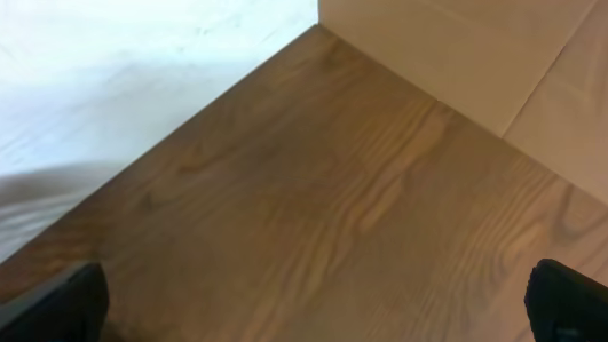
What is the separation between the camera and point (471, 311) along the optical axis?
0.472 m

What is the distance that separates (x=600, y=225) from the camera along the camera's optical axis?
1.669 feet

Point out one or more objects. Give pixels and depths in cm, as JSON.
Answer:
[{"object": "light wooden panel", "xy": [476, 34], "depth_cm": 48.5}, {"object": "white wall", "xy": [111, 34], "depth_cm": 46.0}]

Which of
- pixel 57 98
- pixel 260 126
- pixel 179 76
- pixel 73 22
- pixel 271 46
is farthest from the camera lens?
pixel 271 46

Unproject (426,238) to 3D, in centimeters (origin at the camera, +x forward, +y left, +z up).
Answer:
(52.1, -17.4, -9.6)

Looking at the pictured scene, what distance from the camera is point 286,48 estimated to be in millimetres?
712

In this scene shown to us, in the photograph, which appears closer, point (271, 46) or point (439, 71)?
point (439, 71)

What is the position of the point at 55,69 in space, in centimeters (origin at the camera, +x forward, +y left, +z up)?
(43.9, 28.7, 11.8)

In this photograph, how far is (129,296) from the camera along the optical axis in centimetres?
51.9

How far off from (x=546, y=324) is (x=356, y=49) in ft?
2.180

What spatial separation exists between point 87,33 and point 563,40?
0.556m

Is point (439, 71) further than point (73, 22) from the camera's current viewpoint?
Yes

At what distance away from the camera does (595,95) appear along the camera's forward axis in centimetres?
42.6

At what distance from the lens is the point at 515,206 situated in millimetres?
531

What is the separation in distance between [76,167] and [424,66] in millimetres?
552

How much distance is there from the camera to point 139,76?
0.526m

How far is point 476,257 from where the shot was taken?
0.502m

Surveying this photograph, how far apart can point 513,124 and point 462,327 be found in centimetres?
30.6
